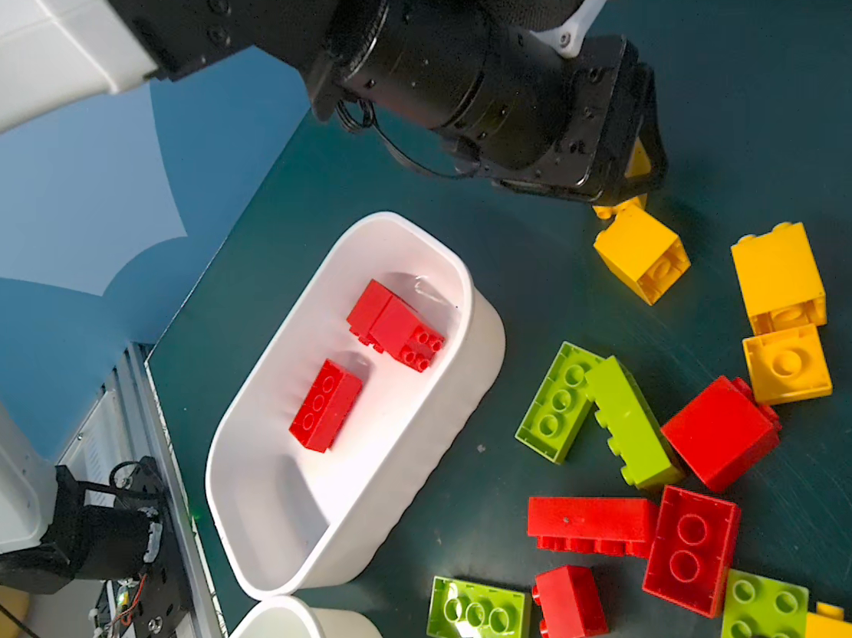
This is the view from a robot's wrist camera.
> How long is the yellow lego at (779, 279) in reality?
Around 45 millimeters, longest side.
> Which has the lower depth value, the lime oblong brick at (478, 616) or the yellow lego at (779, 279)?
Should be the yellow lego.
